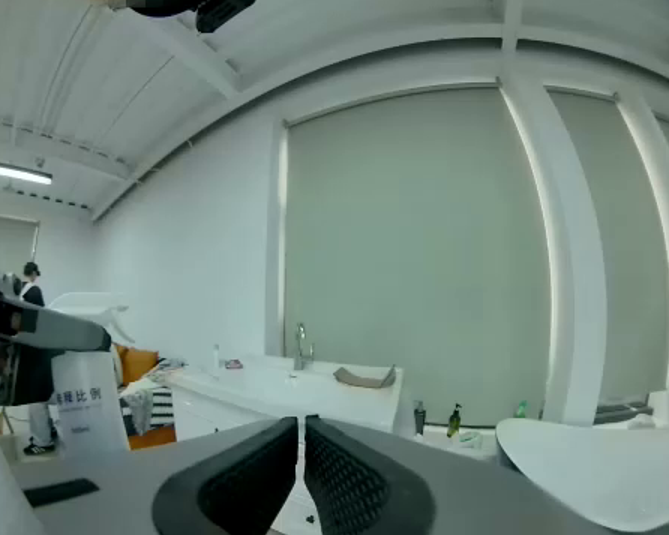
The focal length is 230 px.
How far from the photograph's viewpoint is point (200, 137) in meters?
1.889

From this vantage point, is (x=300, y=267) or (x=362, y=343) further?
(x=300, y=267)

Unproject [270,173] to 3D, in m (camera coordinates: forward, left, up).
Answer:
(1.471, 0.418, 0.652)

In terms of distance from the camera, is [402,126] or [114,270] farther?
[114,270]

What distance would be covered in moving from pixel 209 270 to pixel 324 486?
1694 mm

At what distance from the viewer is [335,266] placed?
1385 mm

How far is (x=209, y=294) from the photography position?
1.468m

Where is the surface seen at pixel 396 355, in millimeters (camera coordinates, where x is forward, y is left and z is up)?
(1183, -353, -479)

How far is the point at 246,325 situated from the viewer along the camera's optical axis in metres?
1.310

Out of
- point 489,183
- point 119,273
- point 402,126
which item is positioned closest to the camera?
point 489,183

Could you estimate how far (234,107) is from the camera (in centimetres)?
159.9

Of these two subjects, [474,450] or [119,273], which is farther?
[119,273]

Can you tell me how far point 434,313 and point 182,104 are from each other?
101.61 inches

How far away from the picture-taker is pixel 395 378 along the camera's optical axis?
937mm

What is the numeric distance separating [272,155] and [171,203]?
1.198 meters

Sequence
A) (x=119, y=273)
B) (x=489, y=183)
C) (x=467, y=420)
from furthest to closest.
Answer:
(x=119, y=273) > (x=489, y=183) > (x=467, y=420)

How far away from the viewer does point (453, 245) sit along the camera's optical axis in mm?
1188

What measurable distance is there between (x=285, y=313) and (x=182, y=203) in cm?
144.9

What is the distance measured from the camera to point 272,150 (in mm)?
1511

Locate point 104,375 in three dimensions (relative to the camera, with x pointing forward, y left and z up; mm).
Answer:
(122, 197, -88)

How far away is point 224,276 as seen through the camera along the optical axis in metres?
1.440

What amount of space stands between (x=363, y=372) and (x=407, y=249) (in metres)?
0.701

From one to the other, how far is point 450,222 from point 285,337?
1.211 meters
